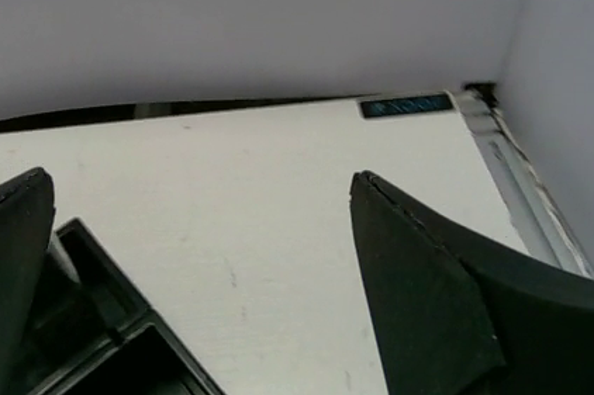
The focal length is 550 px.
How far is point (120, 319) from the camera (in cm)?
42.9
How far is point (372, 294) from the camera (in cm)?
12.8
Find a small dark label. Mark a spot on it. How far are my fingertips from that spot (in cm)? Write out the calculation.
Where the fingertips would meet: at (200, 183), depth ≈ 14.9 cm
Small dark label: at (422, 103), depth ≈ 66.0 cm
Forward = object depth - fingertip depth = 66.0 - 14.9 = 51.1 cm
Right of the fingertips ≈ 24.5 cm
Down from the fingertips ≈ -3.9 cm
Straight-line distance = sqrt(forward^2 + right^2 + down^2) = sqrt(51.1^2 + 24.5^2 + (-3.9)^2) = 56.8 cm
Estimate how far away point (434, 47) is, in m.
0.641
